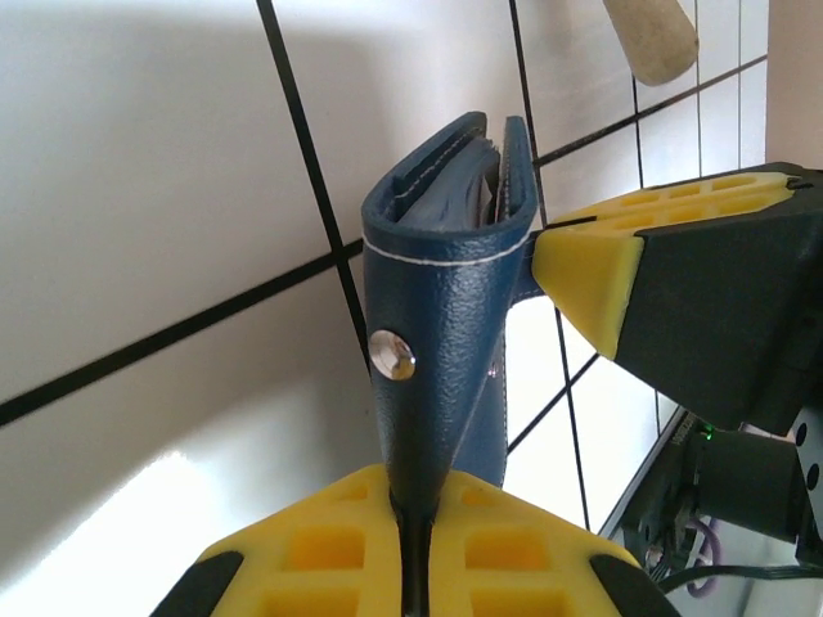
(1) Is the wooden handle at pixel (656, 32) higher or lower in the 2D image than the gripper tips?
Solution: higher
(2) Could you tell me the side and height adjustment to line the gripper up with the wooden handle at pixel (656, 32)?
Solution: right 82 mm / up 81 mm
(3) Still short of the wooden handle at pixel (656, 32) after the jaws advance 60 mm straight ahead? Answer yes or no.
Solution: yes
